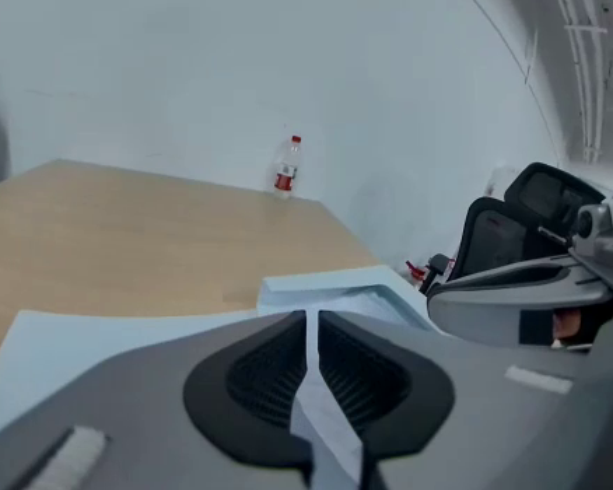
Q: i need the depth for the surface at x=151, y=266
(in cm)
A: 28.4 cm.
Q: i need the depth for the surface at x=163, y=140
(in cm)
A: 55.7 cm.
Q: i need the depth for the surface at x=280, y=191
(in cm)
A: 73.2 cm.
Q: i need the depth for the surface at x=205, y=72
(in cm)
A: 48.1 cm.
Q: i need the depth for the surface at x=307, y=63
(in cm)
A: 55.3 cm.
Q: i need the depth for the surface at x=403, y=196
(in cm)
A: 100.7 cm.
